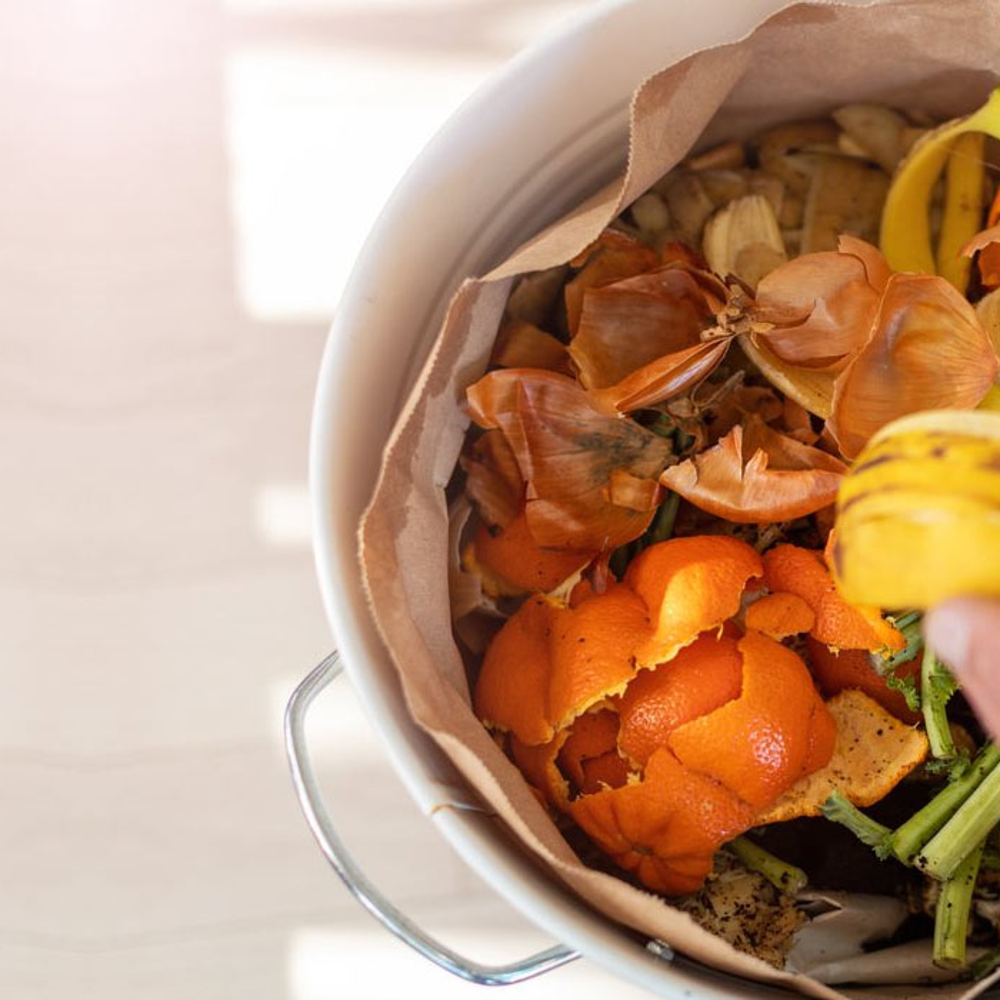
Depth to the pot's metal handle at column 357, row 873, please. Answer in m. Round it.
Answer:
Around 0.65 m.
